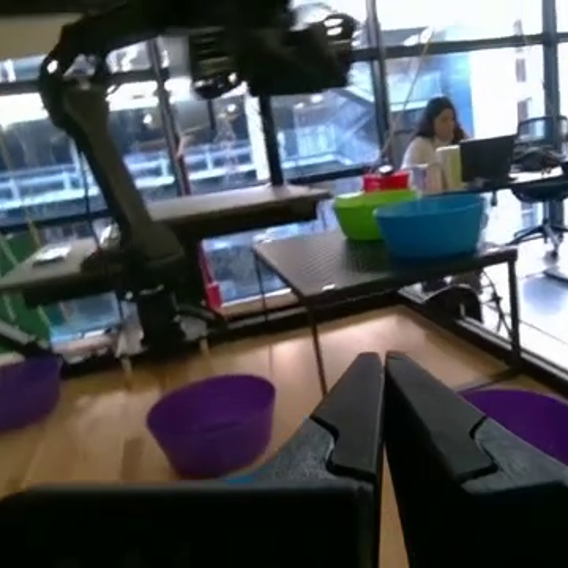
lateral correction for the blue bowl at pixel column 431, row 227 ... Right
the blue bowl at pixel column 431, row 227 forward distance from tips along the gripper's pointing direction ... 15 in
